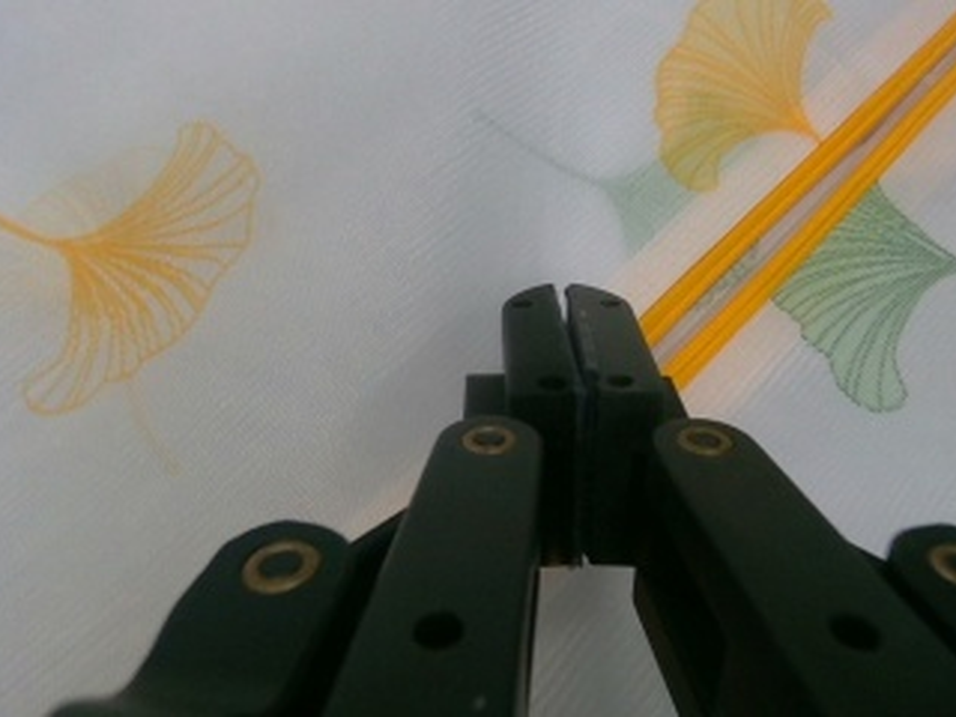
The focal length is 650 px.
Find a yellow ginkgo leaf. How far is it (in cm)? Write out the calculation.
Location: (730, 70)
Opposite edges: (658, 95), (799, 95)
Apparent span = 799 − 658 = 141 px
Real span ≈ 2.9 cm
Depth = focal length × real span ÷ apparent span = 650 × 2.9 ÷ 141 = 13.4 cm
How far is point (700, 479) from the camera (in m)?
0.067
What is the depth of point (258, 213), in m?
0.119
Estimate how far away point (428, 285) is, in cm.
11.8
